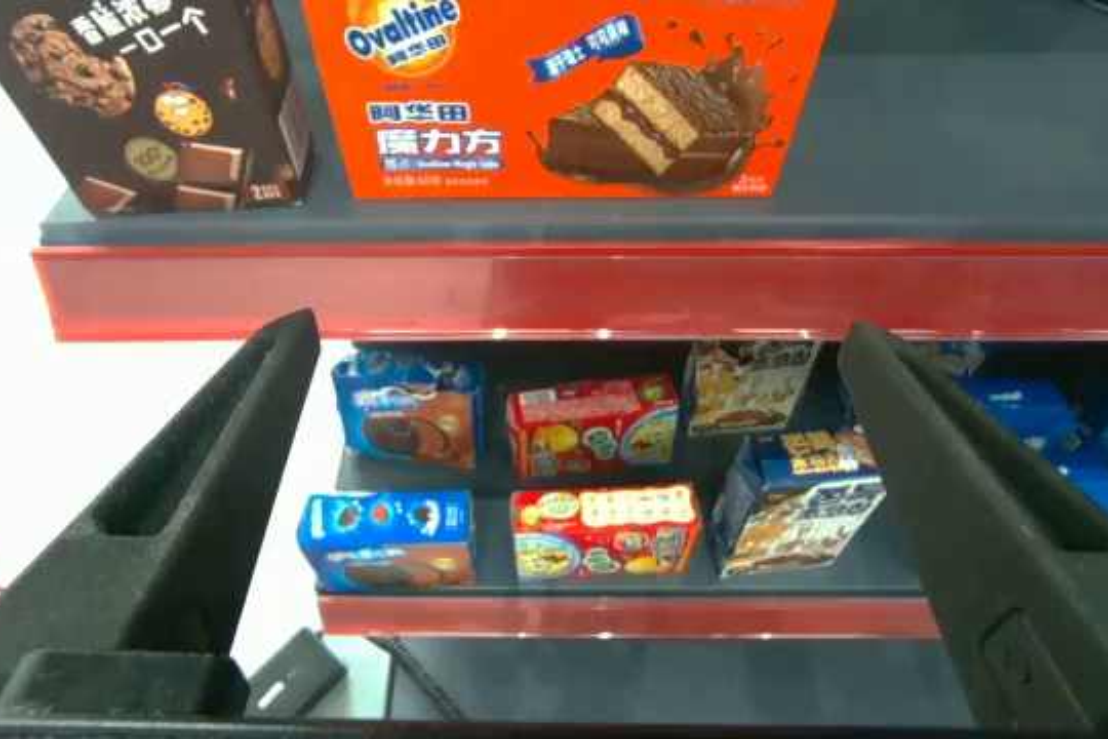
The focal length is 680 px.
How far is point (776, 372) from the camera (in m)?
0.594
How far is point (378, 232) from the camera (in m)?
0.251
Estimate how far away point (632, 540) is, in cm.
54.2
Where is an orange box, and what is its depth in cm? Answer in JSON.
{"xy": [546, 99], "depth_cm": 22.3}
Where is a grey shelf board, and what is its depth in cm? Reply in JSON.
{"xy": [987, 132], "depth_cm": 29.5}
